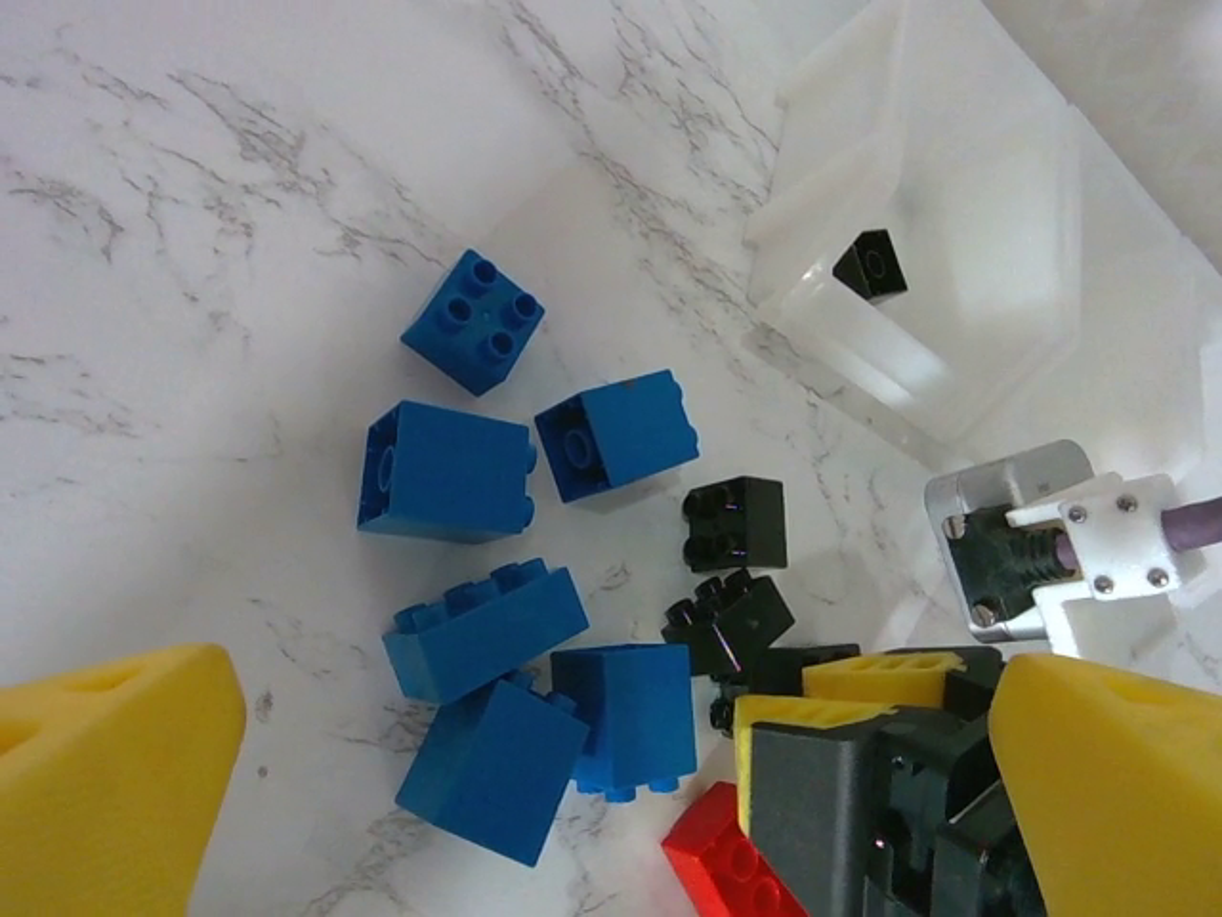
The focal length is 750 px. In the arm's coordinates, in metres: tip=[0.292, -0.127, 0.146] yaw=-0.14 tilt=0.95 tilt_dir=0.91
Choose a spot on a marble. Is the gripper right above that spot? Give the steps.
Marble: pixel (243, 186)
Where the gripper would land: (331, 667)
Gap right in the image: about -0.040 m
Gap up in the image: about 0.136 m
Image right, in the arm's axes = (cos(yaw), sin(yaw)) = (cos(-0.14), sin(-0.14)) = (0.990, -0.140)
Image up, in the arm's axes = (-sin(yaw), cos(yaw)) = (0.140, 0.990)
Move = gap right * image right + gap up * image up = -0.040 * (0.990, -0.140) + 0.136 * (0.140, 0.990) = (-0.021, 0.140) m
New position = tip + move = (0.292, -0.127) + (-0.021, 0.140) = (0.271, 0.013) m
Length of the move = sqrt((-0.021)^2 + 0.140^2) = 0.142 m
Lined up (within 0.02 m)? 0.142 >= 0.02, so no
